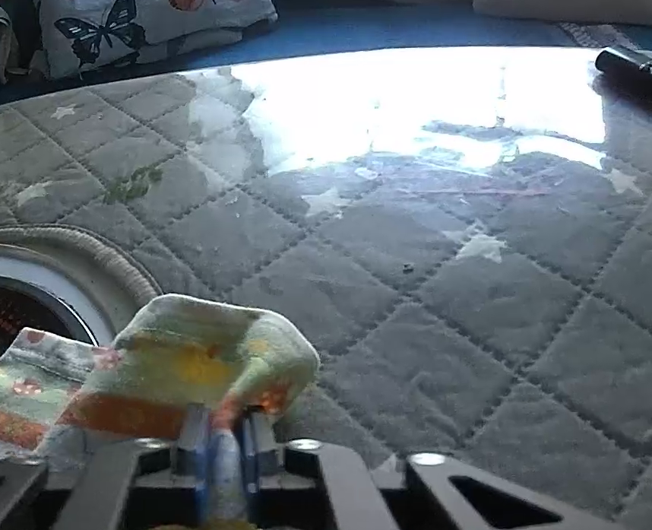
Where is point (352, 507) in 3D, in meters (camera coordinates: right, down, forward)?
(0.005, 0.034, 0.075)

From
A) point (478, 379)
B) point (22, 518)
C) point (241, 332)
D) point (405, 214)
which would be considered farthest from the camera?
point (405, 214)

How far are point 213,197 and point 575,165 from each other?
0.625 ft

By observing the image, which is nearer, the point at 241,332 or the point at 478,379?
the point at 241,332

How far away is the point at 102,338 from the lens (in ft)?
0.704

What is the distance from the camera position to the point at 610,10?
4.293 ft

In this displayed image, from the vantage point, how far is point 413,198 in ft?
0.864

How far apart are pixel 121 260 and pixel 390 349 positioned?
0.426 ft

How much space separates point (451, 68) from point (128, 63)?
1142mm

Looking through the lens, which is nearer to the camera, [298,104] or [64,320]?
[64,320]

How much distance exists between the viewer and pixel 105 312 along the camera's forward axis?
0.738ft

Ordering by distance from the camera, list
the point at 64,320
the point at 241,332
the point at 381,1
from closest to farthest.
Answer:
1. the point at 241,332
2. the point at 64,320
3. the point at 381,1

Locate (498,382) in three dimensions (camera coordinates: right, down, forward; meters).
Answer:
(0.060, 0.039, 0.184)

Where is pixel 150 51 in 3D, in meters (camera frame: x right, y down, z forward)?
(-0.419, -0.537, 1.287)

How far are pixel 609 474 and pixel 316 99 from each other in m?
0.275

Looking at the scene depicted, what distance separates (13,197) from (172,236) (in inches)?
5.03

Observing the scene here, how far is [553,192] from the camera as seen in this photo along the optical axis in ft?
0.851

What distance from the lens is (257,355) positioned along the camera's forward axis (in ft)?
0.512

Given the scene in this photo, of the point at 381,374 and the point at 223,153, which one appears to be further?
the point at 223,153

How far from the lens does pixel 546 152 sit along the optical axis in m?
0.286

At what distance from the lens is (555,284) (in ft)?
0.706

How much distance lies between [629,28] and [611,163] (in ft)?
4.494

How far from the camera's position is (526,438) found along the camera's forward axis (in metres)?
0.167
